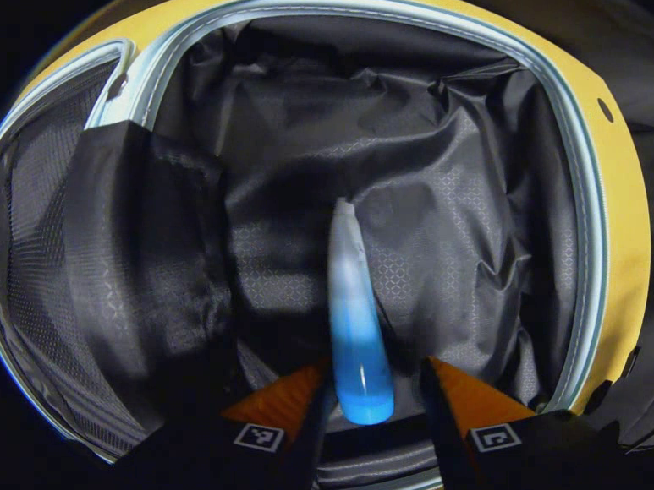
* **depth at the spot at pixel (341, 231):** 5 in
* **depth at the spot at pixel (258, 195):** 6 in
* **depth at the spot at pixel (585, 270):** 4 in
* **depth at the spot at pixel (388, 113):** 5 in
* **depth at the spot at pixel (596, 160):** 3 in
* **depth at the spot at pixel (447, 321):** 6 in
